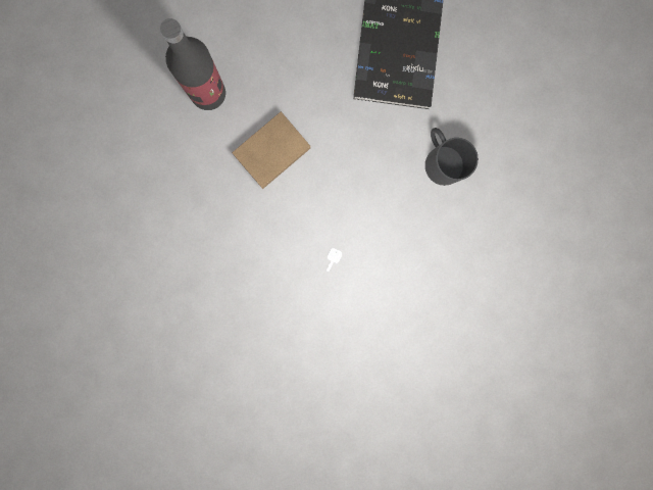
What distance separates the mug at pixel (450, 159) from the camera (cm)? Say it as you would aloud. One hundred four centimetres.
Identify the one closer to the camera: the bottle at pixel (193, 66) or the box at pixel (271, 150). The bottle.
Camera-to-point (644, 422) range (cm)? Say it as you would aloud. One hundred seven centimetres.
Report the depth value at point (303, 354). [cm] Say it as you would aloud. One hundred three centimetres.
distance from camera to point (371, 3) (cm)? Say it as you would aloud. One hundred two centimetres.
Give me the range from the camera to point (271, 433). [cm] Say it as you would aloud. One hundred two centimetres.
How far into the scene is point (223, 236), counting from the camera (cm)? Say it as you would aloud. One hundred one centimetres.
